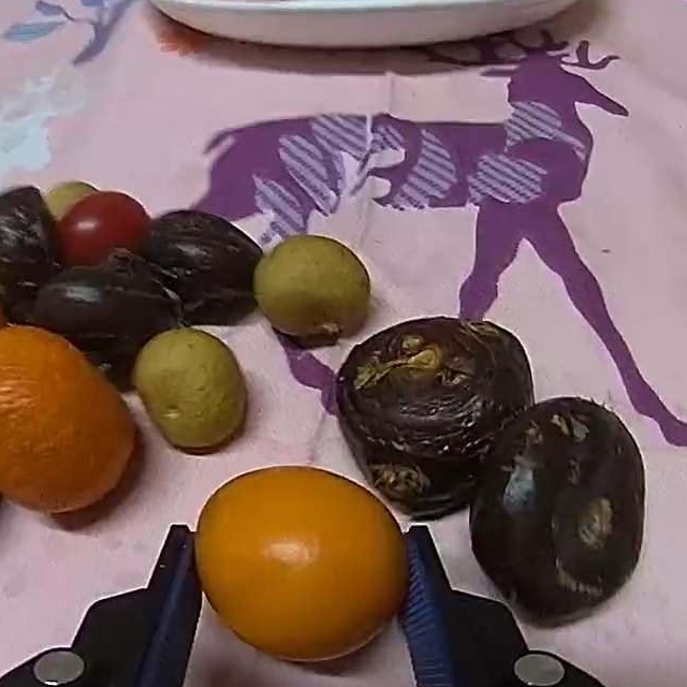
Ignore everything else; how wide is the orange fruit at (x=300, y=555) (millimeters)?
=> About 35 millimeters.
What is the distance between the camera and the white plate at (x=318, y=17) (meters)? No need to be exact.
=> About 0.23 meters.
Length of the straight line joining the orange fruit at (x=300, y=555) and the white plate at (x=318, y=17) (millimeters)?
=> About 212 millimeters.
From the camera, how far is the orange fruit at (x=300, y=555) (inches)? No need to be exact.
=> About 4 inches.
